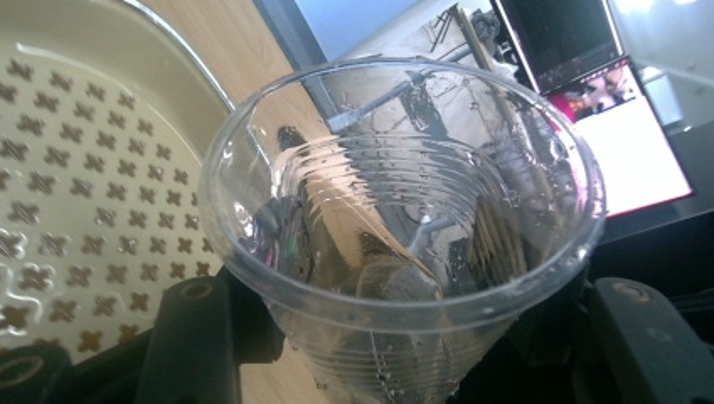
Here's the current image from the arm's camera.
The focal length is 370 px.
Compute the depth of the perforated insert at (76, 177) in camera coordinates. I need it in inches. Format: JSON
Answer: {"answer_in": 5.0}
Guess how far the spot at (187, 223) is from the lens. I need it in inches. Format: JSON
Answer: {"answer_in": 6.2}
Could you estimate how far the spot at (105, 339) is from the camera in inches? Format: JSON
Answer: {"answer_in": 4.6}
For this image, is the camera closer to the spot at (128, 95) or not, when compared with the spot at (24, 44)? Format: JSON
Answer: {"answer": false}
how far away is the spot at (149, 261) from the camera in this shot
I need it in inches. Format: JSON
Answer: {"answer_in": 5.4}
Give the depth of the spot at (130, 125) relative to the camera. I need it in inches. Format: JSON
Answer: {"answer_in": 5.9}
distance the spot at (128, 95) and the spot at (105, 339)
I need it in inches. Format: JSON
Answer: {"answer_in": 3.8}
